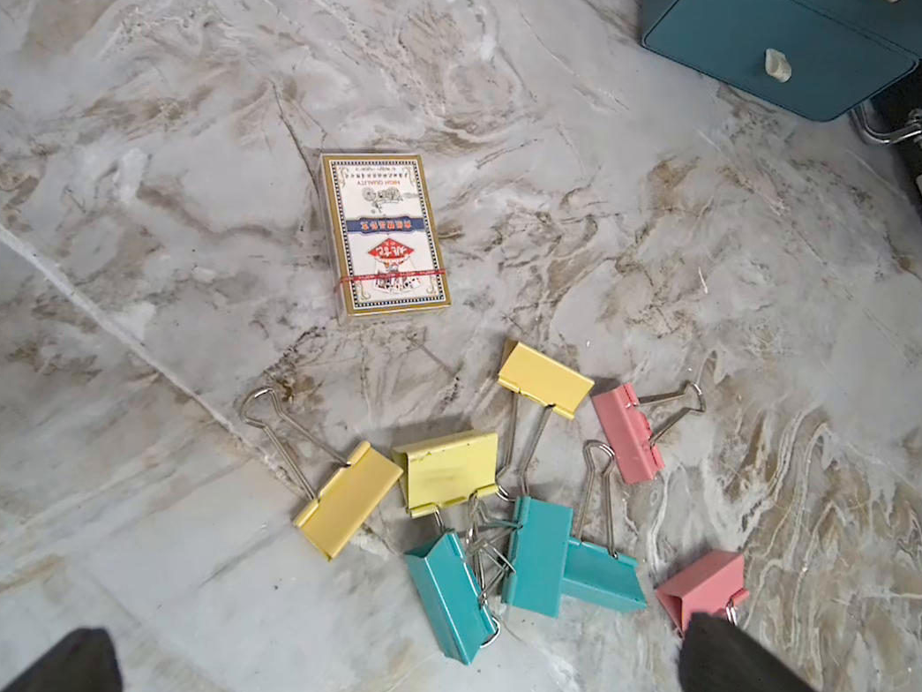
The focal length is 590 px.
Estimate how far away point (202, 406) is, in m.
0.28
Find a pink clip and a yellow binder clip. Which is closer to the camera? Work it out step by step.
Pink clip: pixel (707, 590), depth ≈ 32.3 cm
Yellow binder clip: pixel (354, 491), depth ≈ 28.5 cm
Compare the depths: 28.5 < 32.3
Closer to the camera: yellow binder clip
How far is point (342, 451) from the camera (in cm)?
30.0
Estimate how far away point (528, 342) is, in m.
0.35
